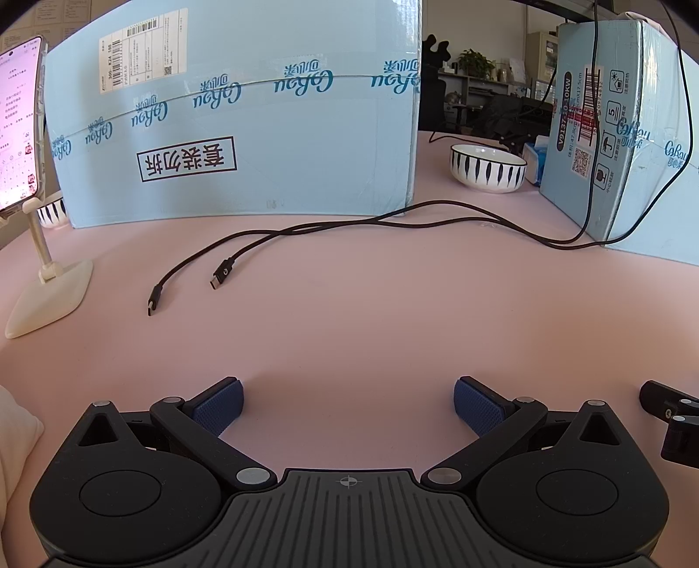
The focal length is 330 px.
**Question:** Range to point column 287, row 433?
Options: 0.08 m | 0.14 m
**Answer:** 0.14 m

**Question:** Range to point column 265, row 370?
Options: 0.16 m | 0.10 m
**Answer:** 0.16 m

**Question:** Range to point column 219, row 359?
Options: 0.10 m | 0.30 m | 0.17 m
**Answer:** 0.17 m

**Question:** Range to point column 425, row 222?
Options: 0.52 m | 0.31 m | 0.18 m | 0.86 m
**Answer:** 0.31 m

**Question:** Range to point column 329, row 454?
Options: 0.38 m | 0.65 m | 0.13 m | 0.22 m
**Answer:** 0.13 m

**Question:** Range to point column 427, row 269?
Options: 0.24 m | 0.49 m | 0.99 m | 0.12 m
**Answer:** 0.24 m

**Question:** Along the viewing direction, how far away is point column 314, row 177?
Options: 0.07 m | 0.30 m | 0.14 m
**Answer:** 0.30 m

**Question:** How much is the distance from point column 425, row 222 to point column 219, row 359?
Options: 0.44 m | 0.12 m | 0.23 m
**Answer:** 0.23 m

